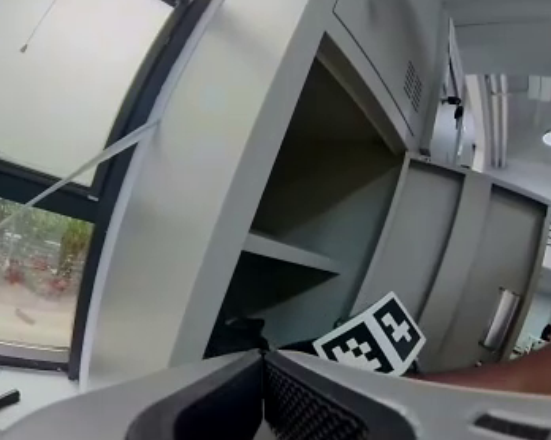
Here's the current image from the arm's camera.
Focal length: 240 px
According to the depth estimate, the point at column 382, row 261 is 35.4 centimetres from the camera.
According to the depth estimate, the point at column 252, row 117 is 17.5 centimetres from the camera.
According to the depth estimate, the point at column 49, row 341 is 61.0 centimetres from the camera.
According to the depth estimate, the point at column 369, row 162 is 42.2 centimetres from the camera.
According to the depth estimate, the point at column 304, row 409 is 7.2 centimetres from the camera.
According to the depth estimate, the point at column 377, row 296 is 34.5 centimetres from the camera.
